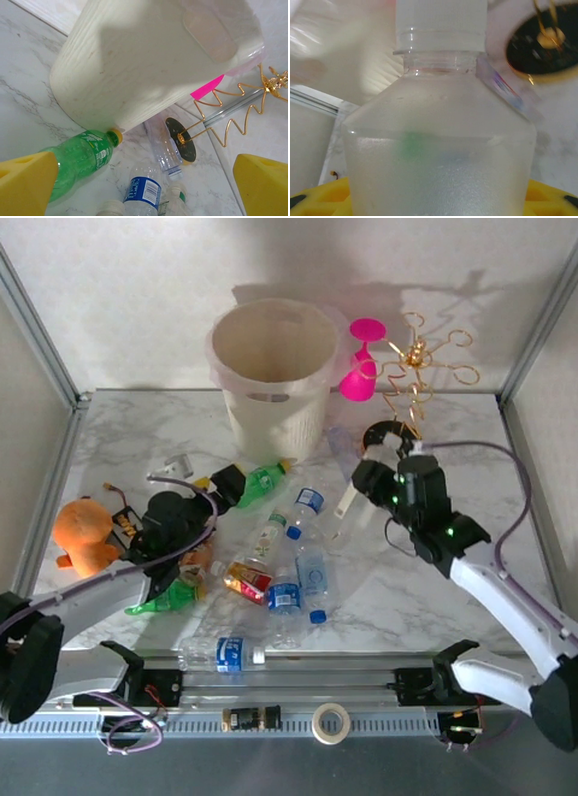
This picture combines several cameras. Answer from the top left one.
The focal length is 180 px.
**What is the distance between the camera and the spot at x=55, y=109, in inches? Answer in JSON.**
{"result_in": 12.1}

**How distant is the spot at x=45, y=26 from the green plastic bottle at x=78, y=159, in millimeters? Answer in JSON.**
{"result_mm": 346}

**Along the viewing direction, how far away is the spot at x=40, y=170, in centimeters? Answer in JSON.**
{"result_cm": 8.2}

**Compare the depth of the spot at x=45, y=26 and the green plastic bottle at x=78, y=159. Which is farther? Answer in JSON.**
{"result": "spot at x=45, y=26"}

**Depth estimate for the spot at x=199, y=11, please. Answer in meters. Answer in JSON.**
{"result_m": 0.177}

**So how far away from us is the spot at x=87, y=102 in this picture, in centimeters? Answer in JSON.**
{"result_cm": 28.8}

